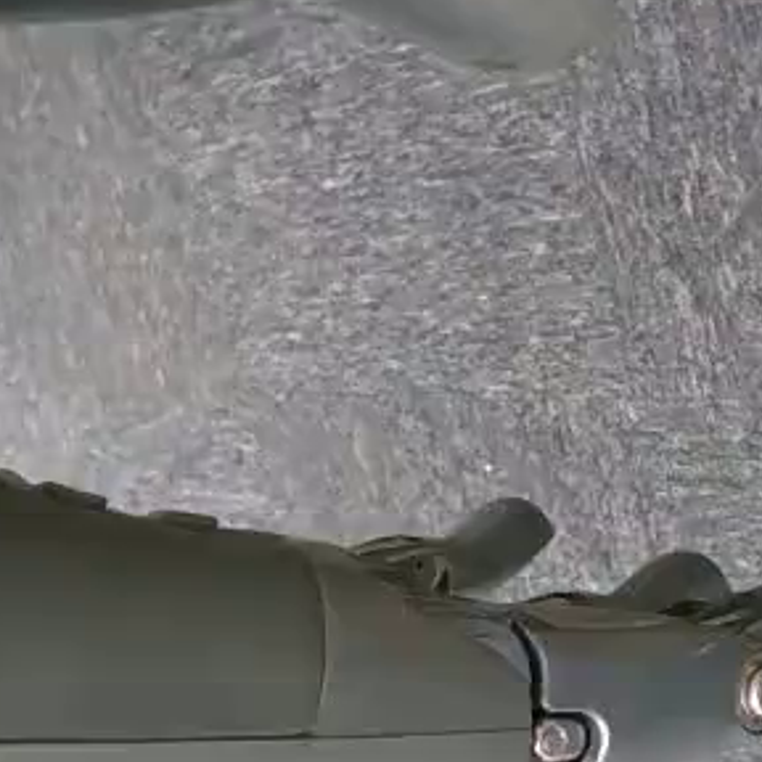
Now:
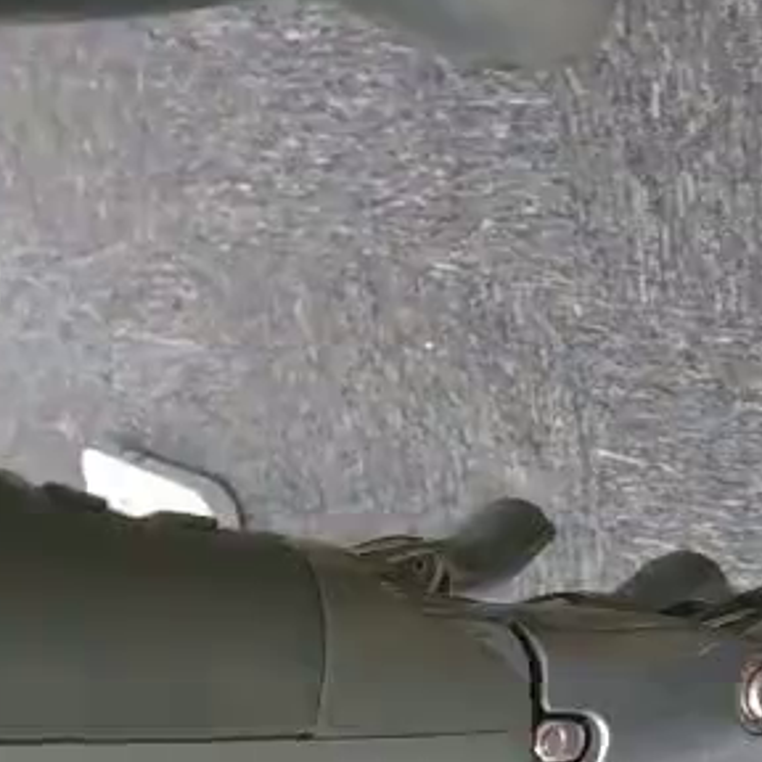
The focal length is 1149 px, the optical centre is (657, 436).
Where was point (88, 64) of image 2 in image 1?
[138, 239]
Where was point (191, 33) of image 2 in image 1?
[233, 196]
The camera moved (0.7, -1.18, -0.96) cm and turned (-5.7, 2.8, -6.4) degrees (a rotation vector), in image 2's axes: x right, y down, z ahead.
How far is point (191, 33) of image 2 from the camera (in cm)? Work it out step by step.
Same point in image 1: (233, 196)
Lens distortion: small
With the camera's turn undone = (233, 196) rotated by (5.7, -2.8, 6.4) degrees = (192, 16)
Parallax in y = 16 - 33 = -17 px
Pixels from centre = 16 - 436 = -420 px
Depth = (focal length × move down - pixels from centre × move ahead) / parallax = (1149 × (-1.18) - (-420) × (-0.96)) / (-17) = (-1355.82 - 403.2) / (-17) = -1759.02 / (-17) = 103.5 cm
